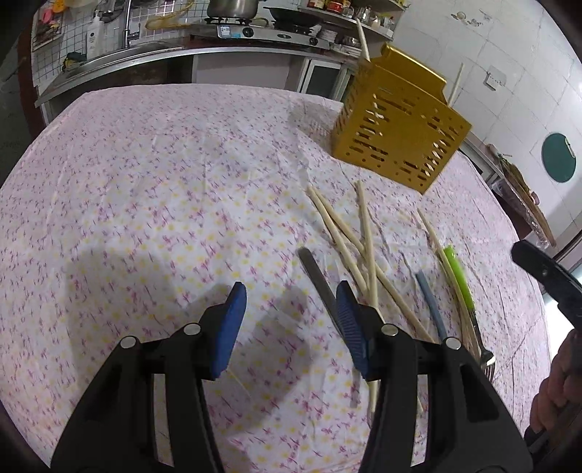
- What's the distance to the dark flat metal handle @ (318, 284) from the camera position?
- 159 millimeters.
- how far away is the spot at pixel (369, 259) from the camera in this shot
- 181 millimeters.
- How far off is the spot at pixel (324, 128) from whoever took this picture?
- 308 millimeters.
